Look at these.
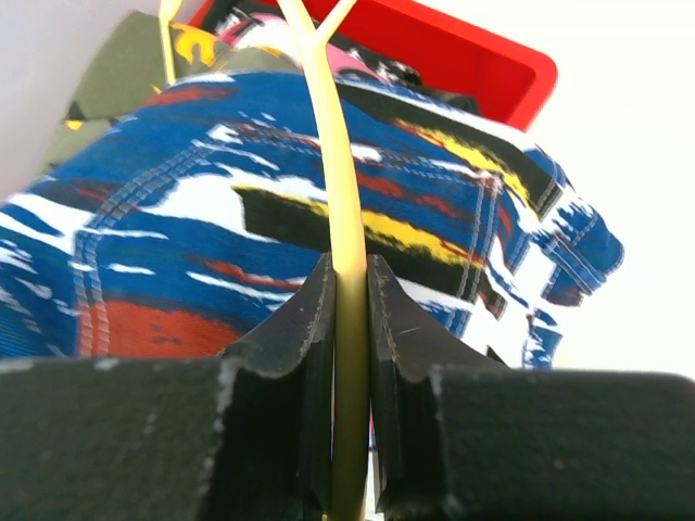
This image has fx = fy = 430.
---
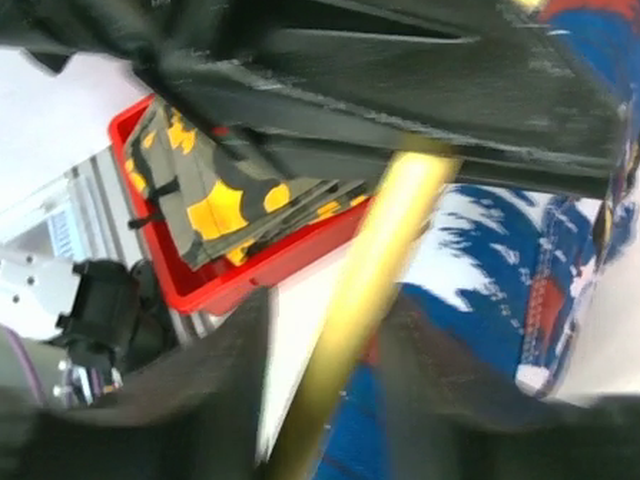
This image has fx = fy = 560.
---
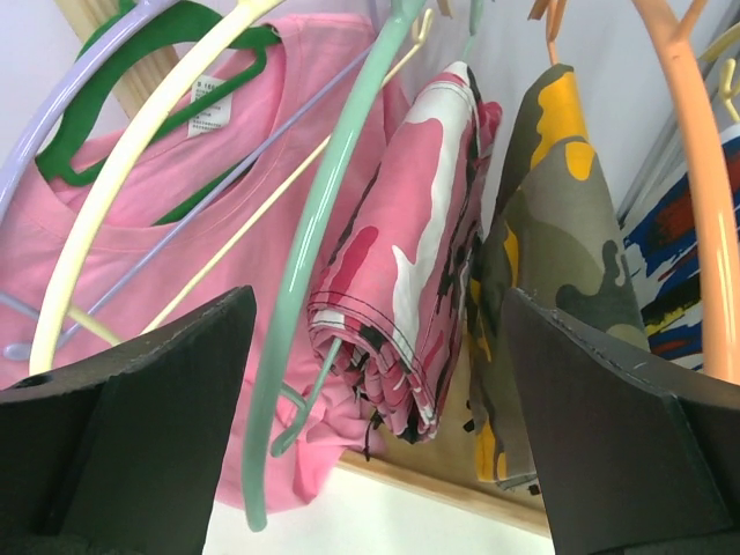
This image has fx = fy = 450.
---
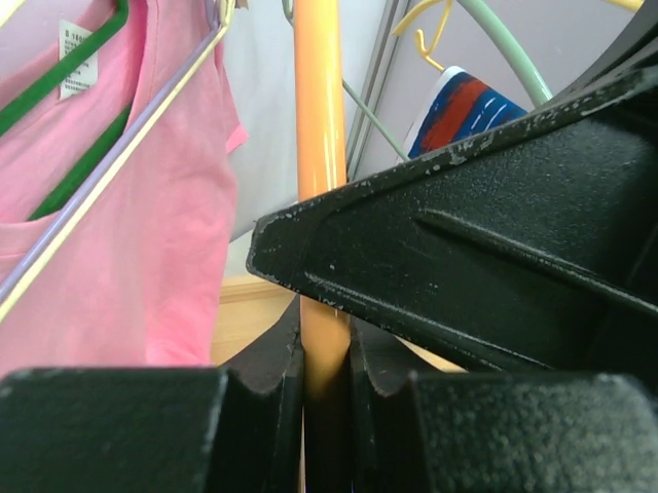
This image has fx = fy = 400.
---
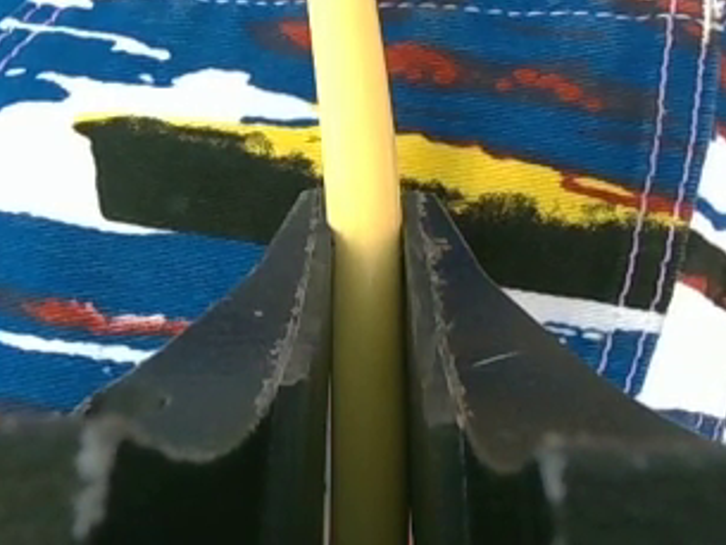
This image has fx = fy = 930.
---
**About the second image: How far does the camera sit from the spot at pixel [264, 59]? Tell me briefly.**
4.8 inches.

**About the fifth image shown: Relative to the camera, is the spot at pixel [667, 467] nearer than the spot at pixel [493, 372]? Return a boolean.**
true

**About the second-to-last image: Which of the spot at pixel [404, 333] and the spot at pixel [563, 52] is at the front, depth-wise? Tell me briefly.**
It looks like the spot at pixel [404, 333] is nearer.

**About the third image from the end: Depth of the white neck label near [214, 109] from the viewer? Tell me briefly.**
Depth: 11.6 inches.

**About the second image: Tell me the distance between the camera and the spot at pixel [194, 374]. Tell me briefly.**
It's about 3.7 inches away.

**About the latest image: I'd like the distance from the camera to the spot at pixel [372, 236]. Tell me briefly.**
The spot at pixel [372, 236] sits about 5.3 inches away.

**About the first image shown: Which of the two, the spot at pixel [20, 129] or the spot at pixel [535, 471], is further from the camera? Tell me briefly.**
The farther one is the spot at pixel [20, 129].

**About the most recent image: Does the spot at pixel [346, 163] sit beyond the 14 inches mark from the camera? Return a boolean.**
false

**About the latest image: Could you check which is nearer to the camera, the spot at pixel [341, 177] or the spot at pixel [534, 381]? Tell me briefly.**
The spot at pixel [534, 381] is the nearer one.

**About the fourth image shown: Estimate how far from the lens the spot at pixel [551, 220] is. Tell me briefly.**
Approximately 3.1 inches.

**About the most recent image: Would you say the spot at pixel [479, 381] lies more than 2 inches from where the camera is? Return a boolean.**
true

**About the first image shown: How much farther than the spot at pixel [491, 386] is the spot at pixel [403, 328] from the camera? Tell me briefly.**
The gap is 2.2 inches.

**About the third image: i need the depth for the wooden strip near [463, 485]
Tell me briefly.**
21.4 inches or so.

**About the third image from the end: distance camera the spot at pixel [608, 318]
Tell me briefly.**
9.6 inches, roughly.

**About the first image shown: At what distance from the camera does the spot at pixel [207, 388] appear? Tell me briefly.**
1.5 inches.

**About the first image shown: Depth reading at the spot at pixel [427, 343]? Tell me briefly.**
It's roughly 3.4 inches from the lens.

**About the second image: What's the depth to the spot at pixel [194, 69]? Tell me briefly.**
4.9 inches.

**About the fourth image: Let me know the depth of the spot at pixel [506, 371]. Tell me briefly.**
About 3.2 inches from the camera.

